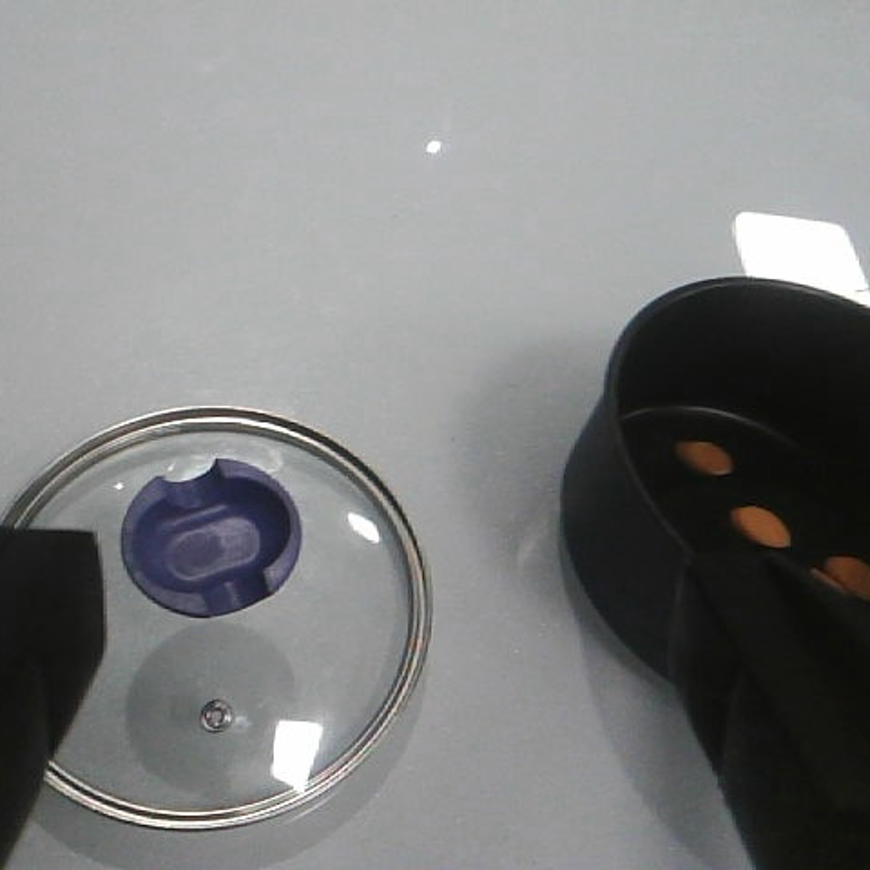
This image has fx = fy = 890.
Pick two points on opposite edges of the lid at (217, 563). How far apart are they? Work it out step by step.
Physical size ~ 17.1 cm
Opposite edges: (192, 409), (260, 818)
Size in pixels = sqrt((260 - 192)**2 + (818 - 409)**2) = 415 px
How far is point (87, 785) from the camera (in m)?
0.303
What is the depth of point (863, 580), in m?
0.386
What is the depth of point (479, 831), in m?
0.318
